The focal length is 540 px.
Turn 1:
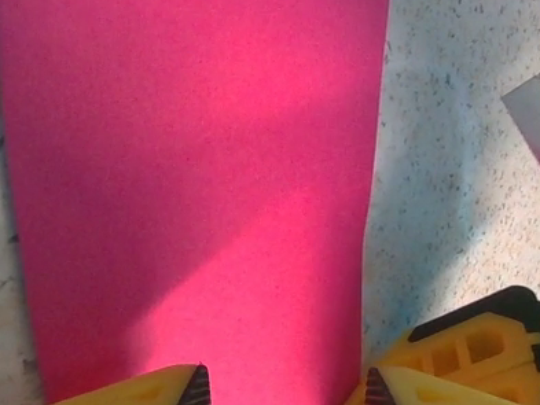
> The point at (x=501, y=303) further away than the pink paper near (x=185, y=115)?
Yes.
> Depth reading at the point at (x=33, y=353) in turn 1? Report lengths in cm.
Approx. 8.8 centimetres.
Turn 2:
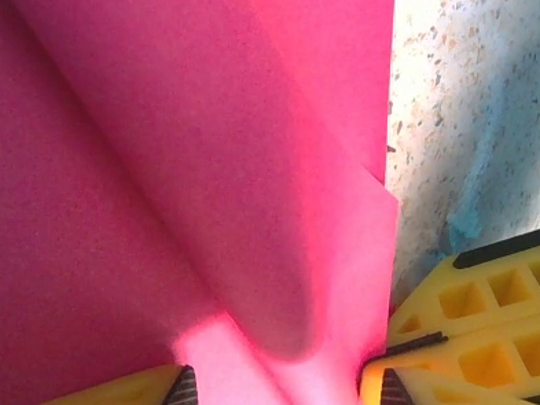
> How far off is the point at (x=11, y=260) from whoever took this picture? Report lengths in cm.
Approx. 6.5 centimetres.
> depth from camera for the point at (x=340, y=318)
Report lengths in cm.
Approx. 11.4 centimetres.
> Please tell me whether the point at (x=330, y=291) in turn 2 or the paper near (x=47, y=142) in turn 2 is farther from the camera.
The point at (x=330, y=291) in turn 2.
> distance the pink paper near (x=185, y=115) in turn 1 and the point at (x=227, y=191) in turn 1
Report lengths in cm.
Approx. 1.9 centimetres.
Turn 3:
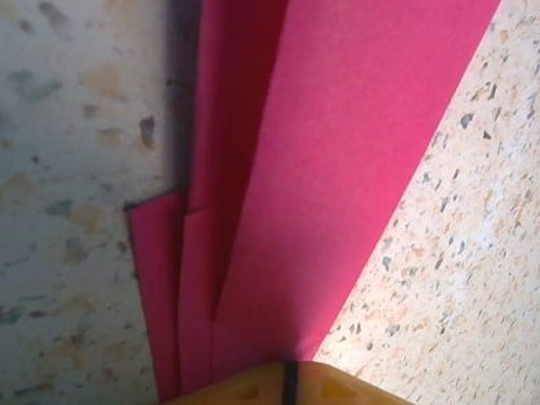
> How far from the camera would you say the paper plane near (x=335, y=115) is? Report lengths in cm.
Approx. 6.5 centimetres.
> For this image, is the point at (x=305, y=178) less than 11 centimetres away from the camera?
Yes.
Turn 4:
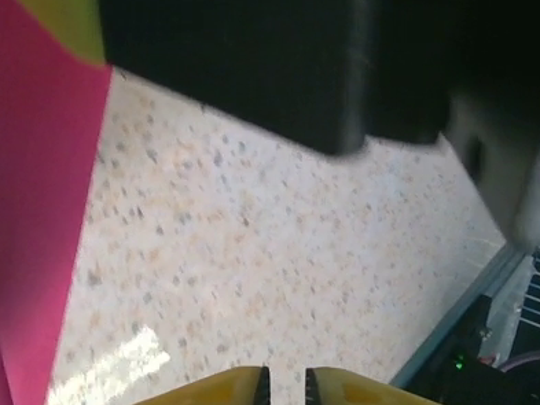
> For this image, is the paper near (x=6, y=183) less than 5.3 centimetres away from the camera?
No.
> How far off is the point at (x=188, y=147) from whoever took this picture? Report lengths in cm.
Approx. 13.9 centimetres.
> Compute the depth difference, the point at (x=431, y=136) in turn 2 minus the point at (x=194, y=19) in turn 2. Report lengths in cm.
Approx. 6.7 centimetres.
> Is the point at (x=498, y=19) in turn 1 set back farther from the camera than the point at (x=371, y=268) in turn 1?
Yes.
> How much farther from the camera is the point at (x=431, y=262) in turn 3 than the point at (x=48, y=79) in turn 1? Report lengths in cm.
3.7 centimetres.
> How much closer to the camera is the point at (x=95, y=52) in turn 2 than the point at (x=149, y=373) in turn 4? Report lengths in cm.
9.4 centimetres.
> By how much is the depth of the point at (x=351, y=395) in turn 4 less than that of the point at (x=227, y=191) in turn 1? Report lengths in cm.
3.6 centimetres.
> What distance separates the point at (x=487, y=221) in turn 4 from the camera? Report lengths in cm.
Approx. 41.5 centimetres.
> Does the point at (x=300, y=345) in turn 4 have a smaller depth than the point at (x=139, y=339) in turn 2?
No.
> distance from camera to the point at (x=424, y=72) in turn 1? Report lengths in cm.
Approx. 16.8 centimetres.
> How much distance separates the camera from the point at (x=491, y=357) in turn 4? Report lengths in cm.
Approx. 59.7 centimetres.
